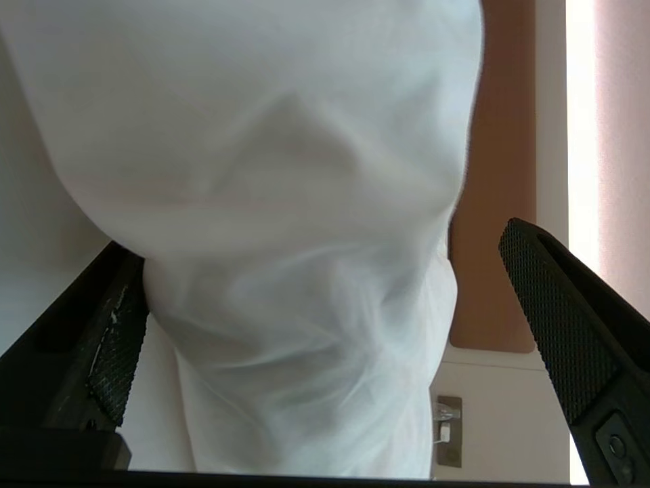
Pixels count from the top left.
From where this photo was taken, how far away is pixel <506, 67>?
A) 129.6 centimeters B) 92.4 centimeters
A)

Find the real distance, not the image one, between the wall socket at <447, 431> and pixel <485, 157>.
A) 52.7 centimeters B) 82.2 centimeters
B)

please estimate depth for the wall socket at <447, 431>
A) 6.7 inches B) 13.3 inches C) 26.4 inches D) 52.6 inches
D)

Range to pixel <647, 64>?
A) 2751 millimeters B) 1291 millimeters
B)

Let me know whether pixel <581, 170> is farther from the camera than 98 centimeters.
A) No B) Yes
B)

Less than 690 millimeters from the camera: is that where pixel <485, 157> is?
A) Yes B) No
B)

